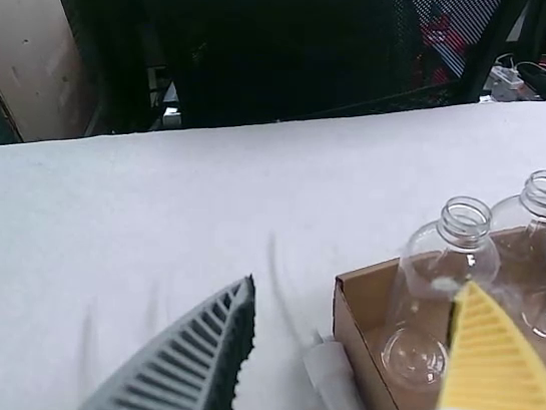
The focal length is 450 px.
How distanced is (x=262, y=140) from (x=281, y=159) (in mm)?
37

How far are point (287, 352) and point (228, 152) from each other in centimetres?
22.1

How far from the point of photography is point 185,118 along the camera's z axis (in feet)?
2.107

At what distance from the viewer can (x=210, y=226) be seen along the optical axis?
1.218 ft

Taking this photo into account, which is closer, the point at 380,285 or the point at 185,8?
the point at 380,285

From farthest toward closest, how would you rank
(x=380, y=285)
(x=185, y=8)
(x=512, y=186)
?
1. (x=185, y=8)
2. (x=512, y=186)
3. (x=380, y=285)

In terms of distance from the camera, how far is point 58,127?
1.034 m

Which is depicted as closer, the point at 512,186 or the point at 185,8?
the point at 512,186

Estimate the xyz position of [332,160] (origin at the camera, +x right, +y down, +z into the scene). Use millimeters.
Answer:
(56, -42, 423)

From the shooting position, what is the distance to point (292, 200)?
1.268 ft

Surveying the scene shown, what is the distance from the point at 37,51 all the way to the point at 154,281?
83.8 cm

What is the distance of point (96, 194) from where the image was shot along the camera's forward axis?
1.346 ft

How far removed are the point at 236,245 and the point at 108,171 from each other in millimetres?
163

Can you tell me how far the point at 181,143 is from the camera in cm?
46.0

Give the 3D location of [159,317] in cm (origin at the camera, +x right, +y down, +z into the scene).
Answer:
(-7.6, 7.6, 31.0)

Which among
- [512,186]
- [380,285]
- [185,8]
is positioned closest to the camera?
[380,285]

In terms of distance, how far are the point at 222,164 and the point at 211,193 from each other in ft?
0.135

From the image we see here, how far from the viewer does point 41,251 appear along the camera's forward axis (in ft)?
1.196

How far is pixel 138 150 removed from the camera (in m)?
0.455

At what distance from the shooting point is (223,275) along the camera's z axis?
33.2 cm

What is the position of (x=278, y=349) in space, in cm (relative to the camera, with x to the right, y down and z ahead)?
(0.3, 9.1, 28.6)

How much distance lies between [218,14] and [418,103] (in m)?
0.296
